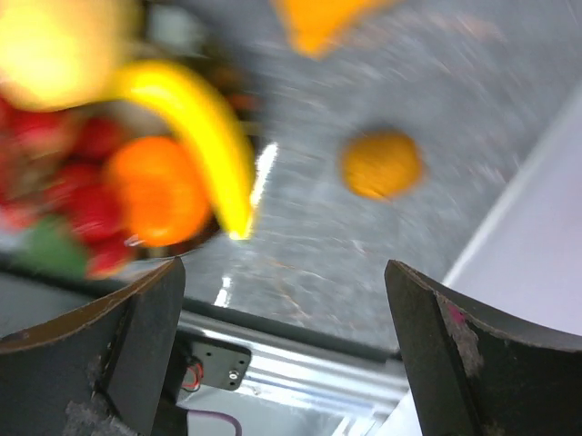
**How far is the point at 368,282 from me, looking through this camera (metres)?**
0.379 m from the camera.

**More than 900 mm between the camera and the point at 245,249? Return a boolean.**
false

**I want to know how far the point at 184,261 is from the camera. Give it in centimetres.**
I'd estimate 36.3 cm.

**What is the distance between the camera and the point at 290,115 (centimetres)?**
Roughly 29.7 cm.

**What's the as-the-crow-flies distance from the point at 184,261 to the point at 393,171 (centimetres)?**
Estimated: 22.2 cm.

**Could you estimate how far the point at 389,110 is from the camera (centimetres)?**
29.6 cm.

